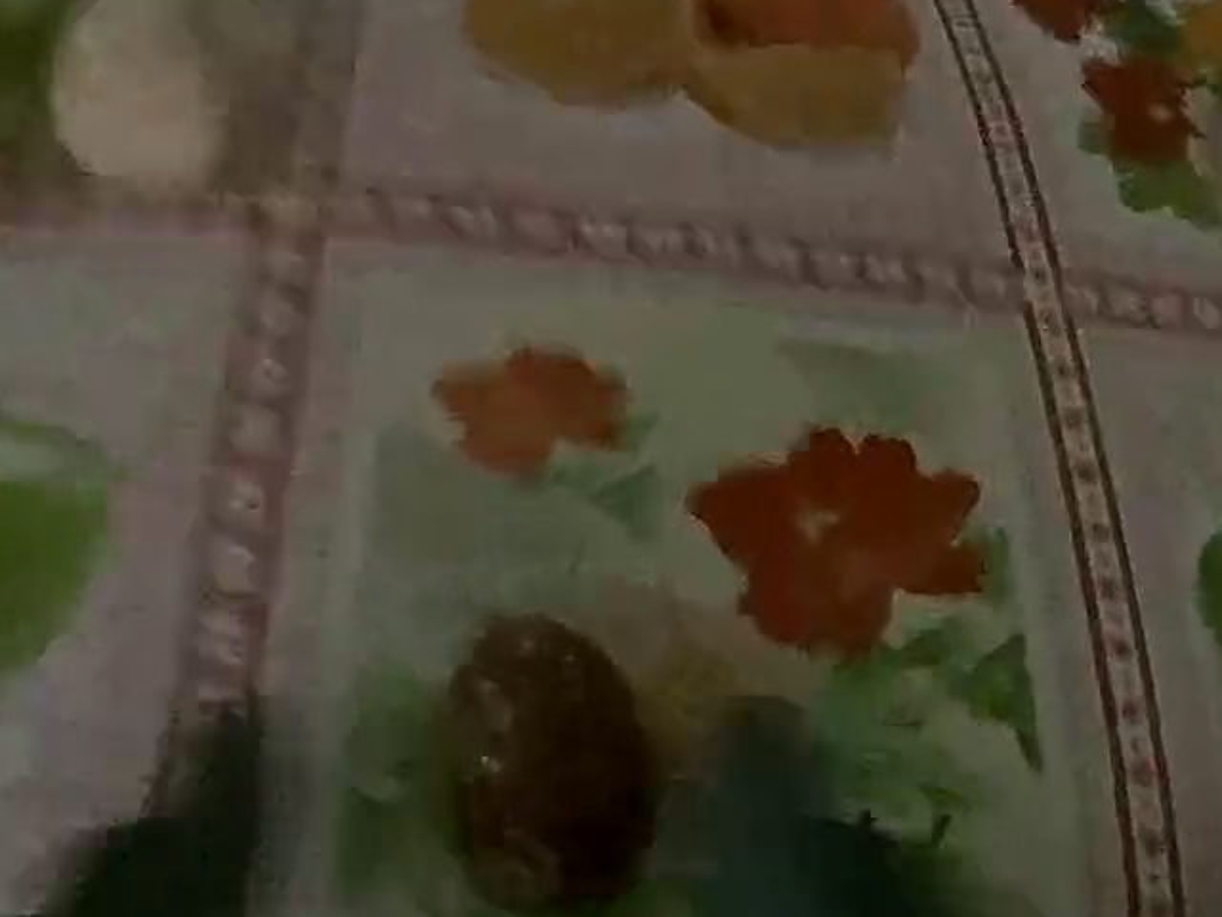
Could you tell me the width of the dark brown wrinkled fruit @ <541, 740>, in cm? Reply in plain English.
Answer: In reality, the dark brown wrinkled fruit @ <541, 740> is 2cm wide.
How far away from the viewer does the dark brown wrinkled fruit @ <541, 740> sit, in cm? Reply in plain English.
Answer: The dark brown wrinkled fruit @ <541, 740> appears at a camera distance of 12cm.
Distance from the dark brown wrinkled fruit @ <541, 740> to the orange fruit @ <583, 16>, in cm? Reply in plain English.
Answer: The vector from the orange fruit @ <583, 16> to the dark brown wrinkled fruit @ <541, 740> has a length of 13cm.
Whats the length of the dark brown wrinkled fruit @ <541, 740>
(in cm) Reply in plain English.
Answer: At its longest, the dark brown wrinkled fruit @ <541, 740> measures roughly 3cm.
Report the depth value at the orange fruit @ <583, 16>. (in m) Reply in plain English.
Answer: The camera is separated from the orange fruit @ <583, 16> by 0.20m.
